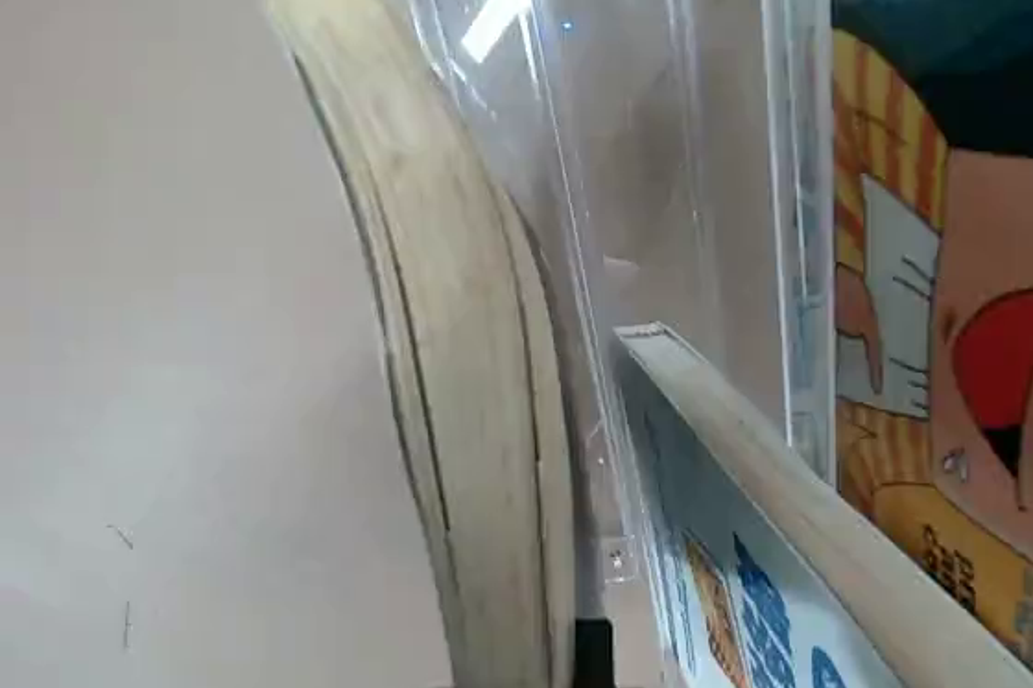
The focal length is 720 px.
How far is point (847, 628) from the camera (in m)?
0.141
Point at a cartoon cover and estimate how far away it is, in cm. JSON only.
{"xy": [995, 321], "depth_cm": 10.7}
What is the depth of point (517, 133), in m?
0.316
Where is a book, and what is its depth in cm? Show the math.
Location: (451, 467)
Edges: (393, 402), (556, 362)
Apparent span = sqrt((556 - 393)^2 + (402 - 362)^2) = 168 px
Actual span ≈ 2.2 cm
Distance from the camera = focal length * actual span / apparent span = 720 * 2.2 / 168 = 9.4 cm
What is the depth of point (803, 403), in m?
0.185
